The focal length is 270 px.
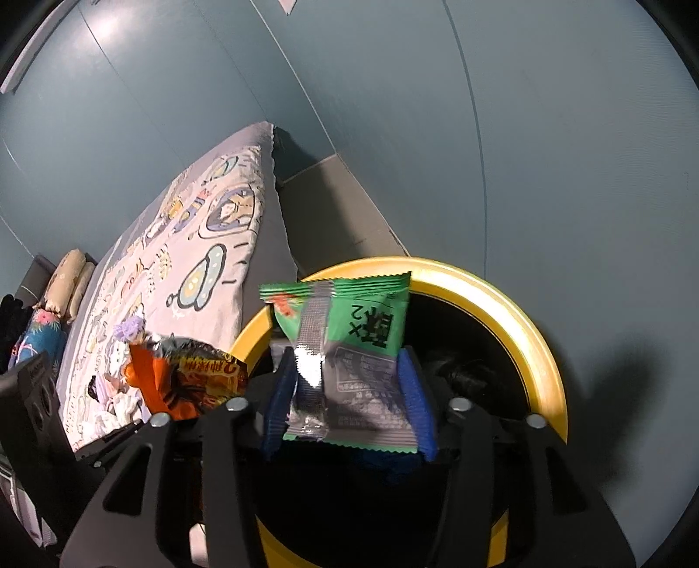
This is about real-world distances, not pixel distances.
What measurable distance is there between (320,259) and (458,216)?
79.6cm

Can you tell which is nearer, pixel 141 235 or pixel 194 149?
pixel 141 235

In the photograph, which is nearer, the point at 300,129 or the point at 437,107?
the point at 437,107

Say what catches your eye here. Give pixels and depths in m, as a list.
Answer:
- bin (521, 318): 0.146 m
- orange wrapper (188, 376): 0.131 m

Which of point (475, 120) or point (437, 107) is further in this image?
point (437, 107)

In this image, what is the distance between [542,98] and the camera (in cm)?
9.6

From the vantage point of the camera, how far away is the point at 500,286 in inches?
12.06

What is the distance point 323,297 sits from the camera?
4.97 inches

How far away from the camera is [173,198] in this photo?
3.357 feet

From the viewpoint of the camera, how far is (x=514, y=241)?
0.737 feet

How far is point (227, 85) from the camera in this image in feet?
3.572

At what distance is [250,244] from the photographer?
0.502 meters

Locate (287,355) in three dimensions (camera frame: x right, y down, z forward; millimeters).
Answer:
(-25, 29, 105)

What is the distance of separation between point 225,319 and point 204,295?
0.302 feet

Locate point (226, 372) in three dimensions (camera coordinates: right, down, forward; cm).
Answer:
(-7.7, 5.5, 14.9)

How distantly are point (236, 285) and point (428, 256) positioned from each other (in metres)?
0.451

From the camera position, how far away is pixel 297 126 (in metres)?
1.410

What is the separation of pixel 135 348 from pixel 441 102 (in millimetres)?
318
